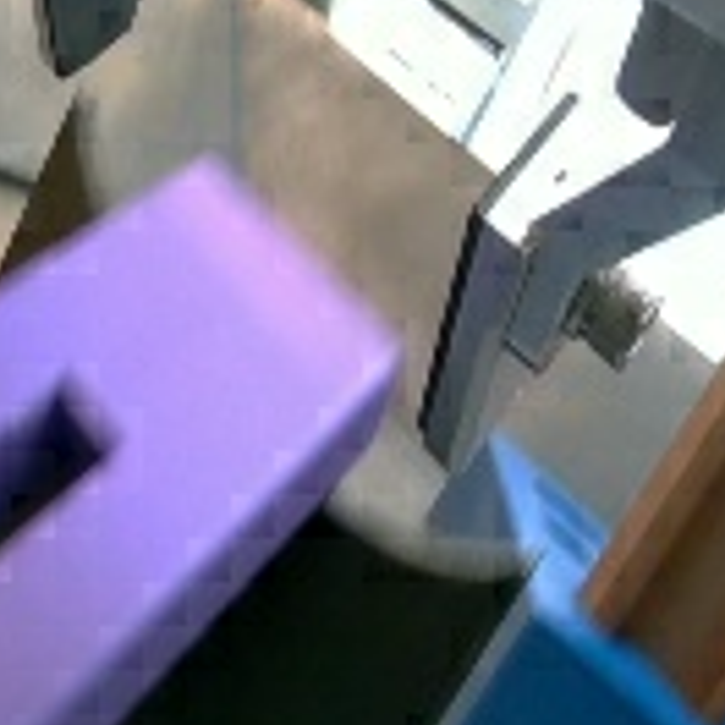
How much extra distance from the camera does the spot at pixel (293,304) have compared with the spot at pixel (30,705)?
5.3 centimeters.
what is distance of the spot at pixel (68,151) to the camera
18.0 centimeters.
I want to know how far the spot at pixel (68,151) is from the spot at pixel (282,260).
5.7 centimeters.
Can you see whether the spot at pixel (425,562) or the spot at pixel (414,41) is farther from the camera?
The spot at pixel (414,41).
